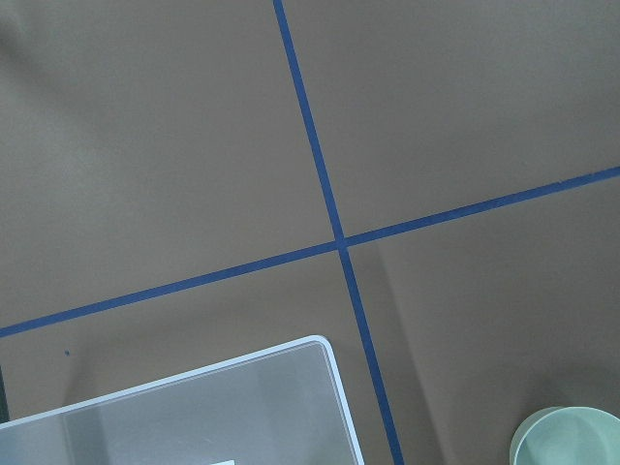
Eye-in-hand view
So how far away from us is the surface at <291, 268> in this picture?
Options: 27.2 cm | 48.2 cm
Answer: 48.2 cm
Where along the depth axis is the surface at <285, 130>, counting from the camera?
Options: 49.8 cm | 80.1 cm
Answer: 49.8 cm
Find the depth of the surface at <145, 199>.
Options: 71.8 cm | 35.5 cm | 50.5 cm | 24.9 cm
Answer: 50.5 cm
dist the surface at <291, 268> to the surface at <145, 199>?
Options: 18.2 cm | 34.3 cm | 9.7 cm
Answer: 18.2 cm
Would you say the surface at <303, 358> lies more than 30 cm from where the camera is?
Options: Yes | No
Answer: Yes
